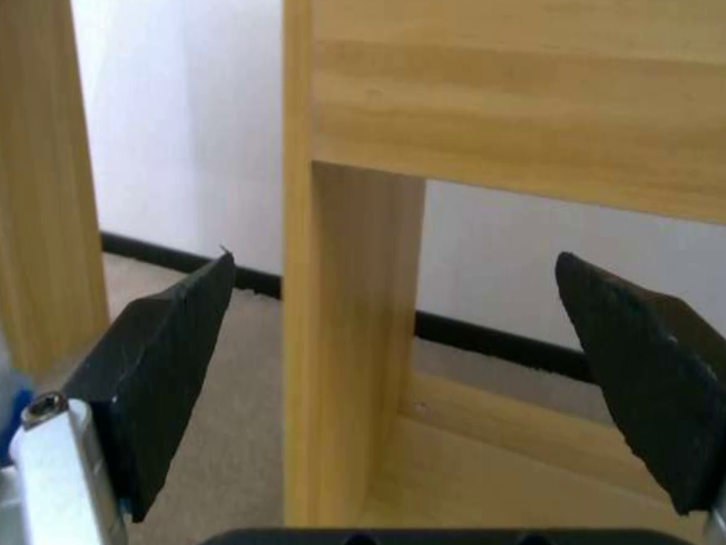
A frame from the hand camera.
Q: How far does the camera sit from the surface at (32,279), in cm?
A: 76.8 centimetres
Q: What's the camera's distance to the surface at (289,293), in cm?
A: 27.3 centimetres
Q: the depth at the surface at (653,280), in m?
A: 0.761 metres
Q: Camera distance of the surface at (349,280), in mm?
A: 353 millimetres
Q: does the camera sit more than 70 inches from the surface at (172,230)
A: no
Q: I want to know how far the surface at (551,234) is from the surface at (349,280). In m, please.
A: 0.606 metres
